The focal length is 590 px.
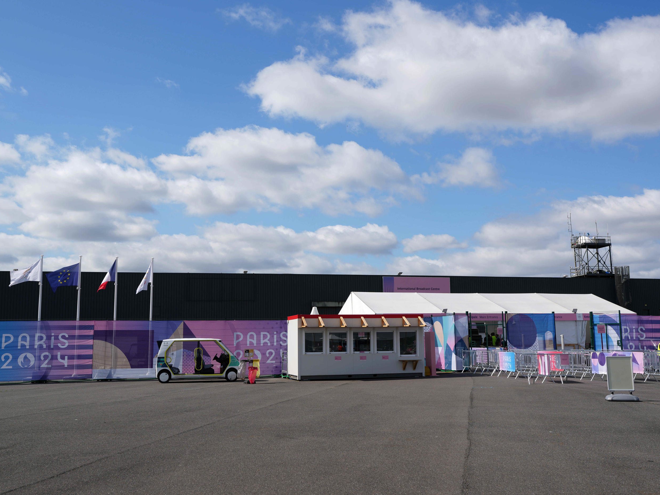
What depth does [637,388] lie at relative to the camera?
17.8 m

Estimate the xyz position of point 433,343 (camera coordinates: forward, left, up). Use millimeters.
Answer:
(25655, -4507, -4155)

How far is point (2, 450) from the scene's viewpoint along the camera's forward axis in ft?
26.6

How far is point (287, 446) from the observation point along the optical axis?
322 inches

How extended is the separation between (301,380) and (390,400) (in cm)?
871

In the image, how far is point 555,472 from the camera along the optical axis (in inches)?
259

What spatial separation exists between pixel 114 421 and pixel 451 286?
122 feet

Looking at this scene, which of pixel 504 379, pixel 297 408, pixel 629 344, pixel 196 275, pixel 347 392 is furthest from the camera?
pixel 196 275

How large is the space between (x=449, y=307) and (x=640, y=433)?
22.6 metres

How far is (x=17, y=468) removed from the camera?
6.96 metres

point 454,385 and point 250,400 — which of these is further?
point 454,385

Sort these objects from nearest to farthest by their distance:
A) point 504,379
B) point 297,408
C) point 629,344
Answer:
point 297,408
point 504,379
point 629,344

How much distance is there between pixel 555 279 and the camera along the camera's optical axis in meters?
47.9

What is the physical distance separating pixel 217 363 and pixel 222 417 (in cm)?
1214

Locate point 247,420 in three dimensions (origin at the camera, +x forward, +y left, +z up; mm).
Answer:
(10905, 1517, -3169)

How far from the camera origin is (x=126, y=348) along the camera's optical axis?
77.1 feet

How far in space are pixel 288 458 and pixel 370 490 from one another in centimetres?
184

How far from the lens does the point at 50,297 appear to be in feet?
131

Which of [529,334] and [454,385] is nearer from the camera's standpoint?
[454,385]

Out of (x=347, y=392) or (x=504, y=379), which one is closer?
(x=347, y=392)

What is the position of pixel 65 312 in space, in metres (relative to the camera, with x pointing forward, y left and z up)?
(39.92, 17.67, -4.33)

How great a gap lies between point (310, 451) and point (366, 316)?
15853 mm

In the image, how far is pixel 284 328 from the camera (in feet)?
82.9
